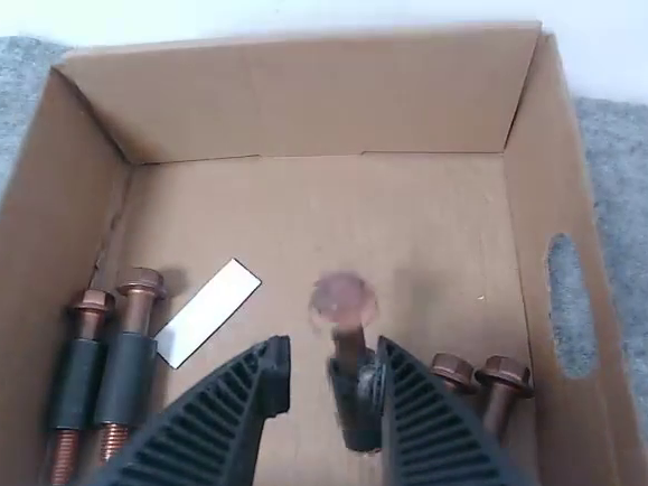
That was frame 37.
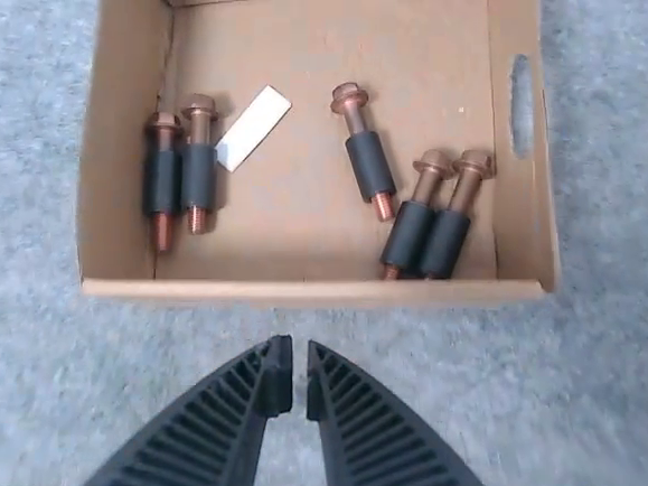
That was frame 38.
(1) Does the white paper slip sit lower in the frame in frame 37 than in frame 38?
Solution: yes
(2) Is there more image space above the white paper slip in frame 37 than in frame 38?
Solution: yes
